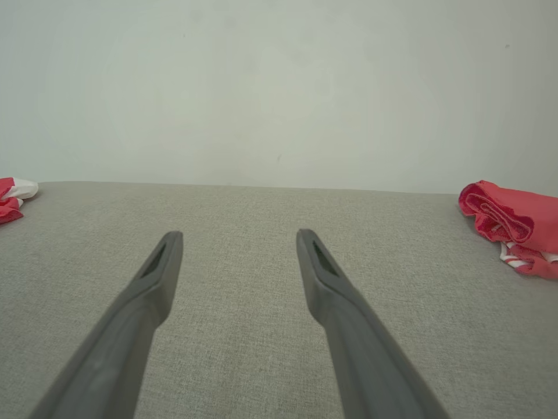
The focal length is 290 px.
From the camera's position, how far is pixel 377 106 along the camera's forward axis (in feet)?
1.86

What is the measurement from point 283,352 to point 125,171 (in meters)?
0.67

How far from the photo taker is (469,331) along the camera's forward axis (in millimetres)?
217

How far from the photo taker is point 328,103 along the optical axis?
0.58 m

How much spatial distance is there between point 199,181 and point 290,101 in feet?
0.90

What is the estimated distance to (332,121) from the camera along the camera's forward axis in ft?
1.93

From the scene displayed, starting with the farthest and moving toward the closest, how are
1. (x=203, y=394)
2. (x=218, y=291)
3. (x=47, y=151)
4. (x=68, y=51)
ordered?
1. (x=47, y=151)
2. (x=68, y=51)
3. (x=218, y=291)
4. (x=203, y=394)

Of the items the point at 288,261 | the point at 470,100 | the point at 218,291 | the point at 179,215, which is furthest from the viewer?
the point at 470,100

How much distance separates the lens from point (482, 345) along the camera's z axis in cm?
20.6

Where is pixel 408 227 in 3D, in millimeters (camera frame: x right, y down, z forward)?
(150, 21, 347)

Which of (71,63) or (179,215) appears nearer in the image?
(179,215)

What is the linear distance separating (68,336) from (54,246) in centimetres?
14.9

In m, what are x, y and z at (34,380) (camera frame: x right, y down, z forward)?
(-0.179, 0.124, 0.177)

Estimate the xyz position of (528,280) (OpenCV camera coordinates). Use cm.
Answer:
(22.4, 6.4, 26.8)

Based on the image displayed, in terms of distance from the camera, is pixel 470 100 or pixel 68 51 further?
pixel 68 51

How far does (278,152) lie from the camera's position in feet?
2.06

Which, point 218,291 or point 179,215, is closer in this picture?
point 218,291

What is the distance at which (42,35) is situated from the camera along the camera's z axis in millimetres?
597

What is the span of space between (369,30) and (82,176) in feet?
2.46

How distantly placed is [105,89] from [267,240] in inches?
22.77

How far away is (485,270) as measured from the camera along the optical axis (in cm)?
27.7

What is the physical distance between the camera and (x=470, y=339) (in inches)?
8.29

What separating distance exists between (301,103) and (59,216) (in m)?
0.47
